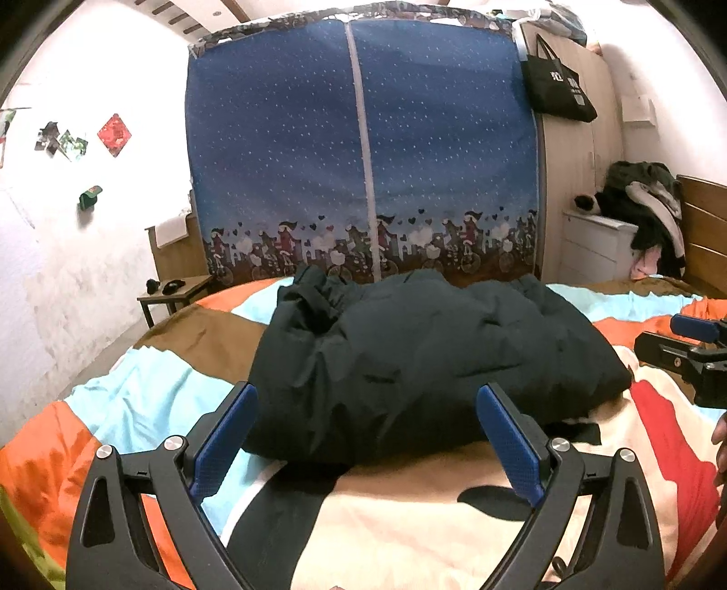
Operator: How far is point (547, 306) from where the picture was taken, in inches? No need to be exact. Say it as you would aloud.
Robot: Fifteen inches.
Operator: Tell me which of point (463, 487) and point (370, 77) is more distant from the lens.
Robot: Point (370, 77).
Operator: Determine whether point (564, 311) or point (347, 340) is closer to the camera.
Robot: Point (347, 340).
